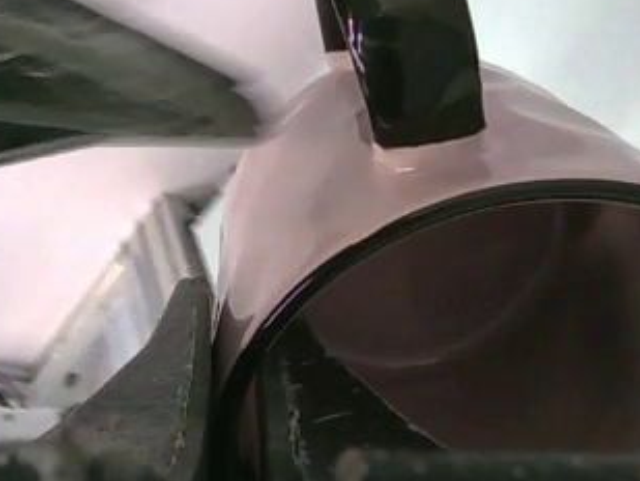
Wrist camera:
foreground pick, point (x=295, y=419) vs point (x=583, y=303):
point (x=295, y=419)
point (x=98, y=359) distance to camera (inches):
31.1
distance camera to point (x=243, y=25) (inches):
27.0
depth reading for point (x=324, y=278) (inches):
4.2
